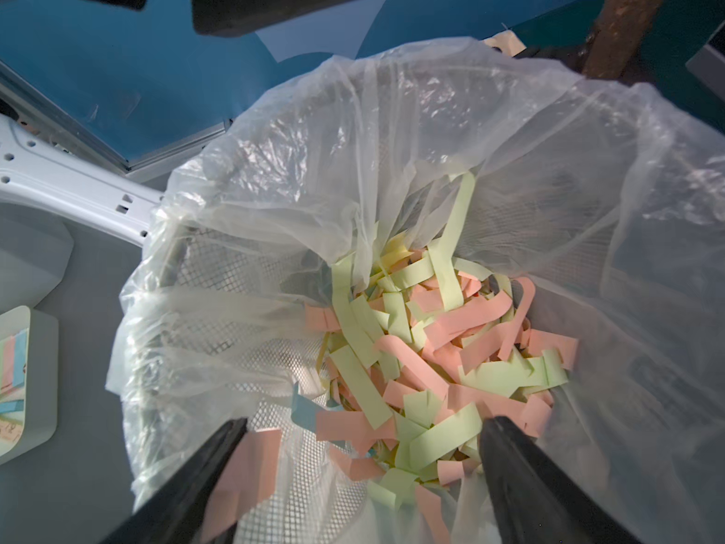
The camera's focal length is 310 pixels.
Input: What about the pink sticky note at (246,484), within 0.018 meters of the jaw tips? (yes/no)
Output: No
